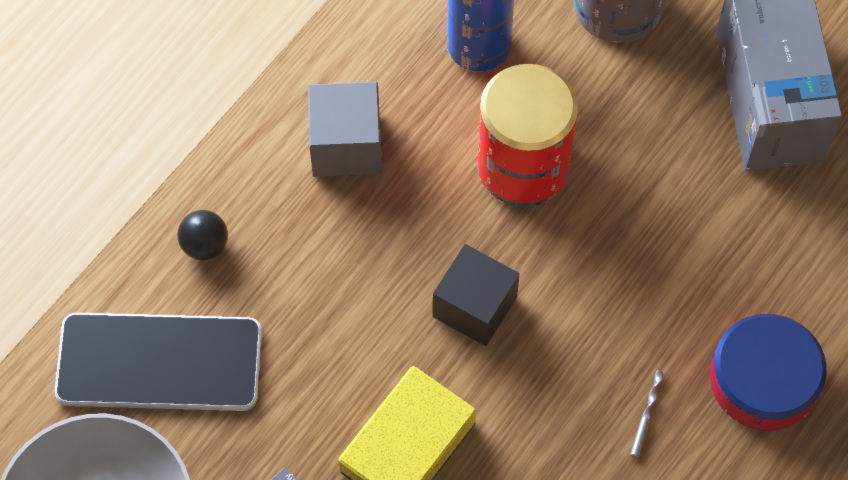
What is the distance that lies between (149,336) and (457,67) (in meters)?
0.340

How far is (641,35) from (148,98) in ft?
2.795

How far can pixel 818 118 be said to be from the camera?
5.122 ft

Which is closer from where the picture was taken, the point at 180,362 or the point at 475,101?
the point at 180,362

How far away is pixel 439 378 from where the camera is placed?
5.124 feet

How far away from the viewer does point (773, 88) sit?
61.88 inches

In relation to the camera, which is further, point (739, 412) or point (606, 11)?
point (606, 11)

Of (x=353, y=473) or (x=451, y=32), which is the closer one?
(x=353, y=473)

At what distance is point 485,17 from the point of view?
158.5 centimetres

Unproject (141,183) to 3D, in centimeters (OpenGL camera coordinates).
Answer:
(-32.3, 6.5, -231.6)

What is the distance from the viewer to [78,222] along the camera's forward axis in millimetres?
2296

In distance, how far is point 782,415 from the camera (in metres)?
1.514

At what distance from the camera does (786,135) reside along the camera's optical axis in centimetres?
158.1

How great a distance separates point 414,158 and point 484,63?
9.8 cm

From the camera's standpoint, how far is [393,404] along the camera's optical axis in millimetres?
1520

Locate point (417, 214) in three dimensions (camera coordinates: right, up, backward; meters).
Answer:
(-0.005, 0.020, -1.618)

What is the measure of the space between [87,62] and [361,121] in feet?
2.858
